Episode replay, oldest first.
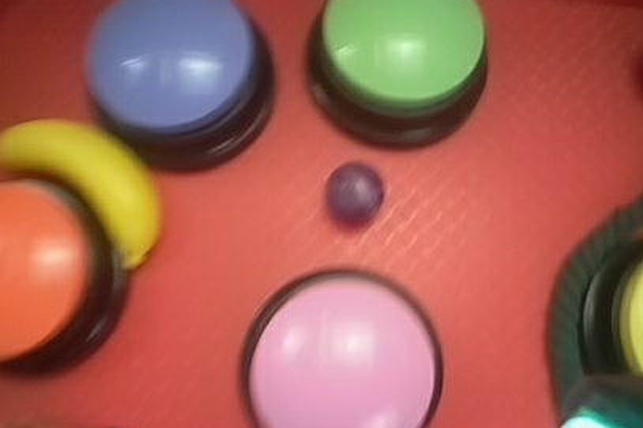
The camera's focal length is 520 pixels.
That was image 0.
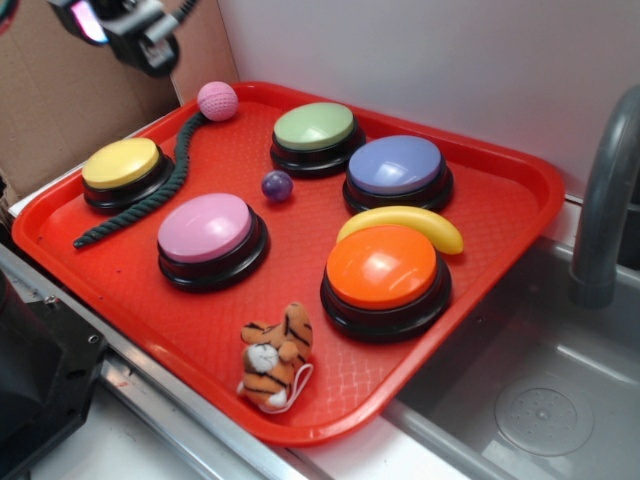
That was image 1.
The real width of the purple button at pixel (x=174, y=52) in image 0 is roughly 8.6 cm.
